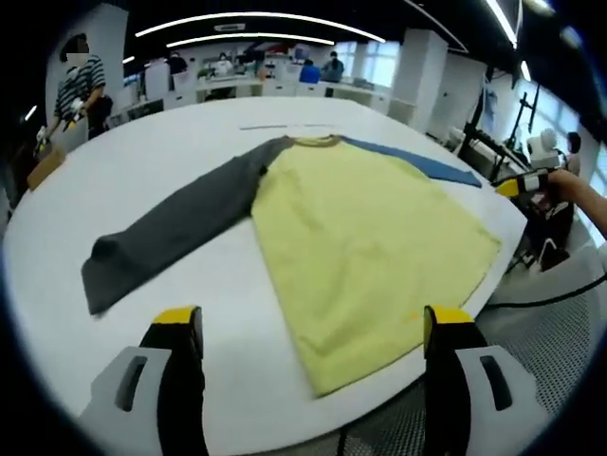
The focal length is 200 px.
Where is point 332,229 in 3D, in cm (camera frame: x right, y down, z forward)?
(2.4, 0.6, 22.7)

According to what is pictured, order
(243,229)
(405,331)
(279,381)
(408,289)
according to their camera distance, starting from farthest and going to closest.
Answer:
(243,229)
(408,289)
(405,331)
(279,381)

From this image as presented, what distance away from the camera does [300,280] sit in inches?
6.90

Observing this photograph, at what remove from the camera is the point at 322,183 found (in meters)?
0.293

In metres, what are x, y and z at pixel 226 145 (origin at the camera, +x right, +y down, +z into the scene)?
(-0.178, -0.163, 0.374)

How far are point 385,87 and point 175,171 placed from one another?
5.128 meters

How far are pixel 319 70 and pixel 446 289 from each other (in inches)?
112.17

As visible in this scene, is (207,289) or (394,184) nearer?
(207,289)

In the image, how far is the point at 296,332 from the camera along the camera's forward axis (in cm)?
14.0

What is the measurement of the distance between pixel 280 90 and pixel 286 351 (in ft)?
8.185

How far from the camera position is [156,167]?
29.6 cm

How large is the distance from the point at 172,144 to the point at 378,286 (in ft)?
1.691

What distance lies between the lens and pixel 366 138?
0.509m

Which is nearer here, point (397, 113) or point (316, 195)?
point (316, 195)

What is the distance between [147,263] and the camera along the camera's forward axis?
0.512 ft

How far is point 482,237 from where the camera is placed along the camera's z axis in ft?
0.839

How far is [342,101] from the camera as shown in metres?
1.010
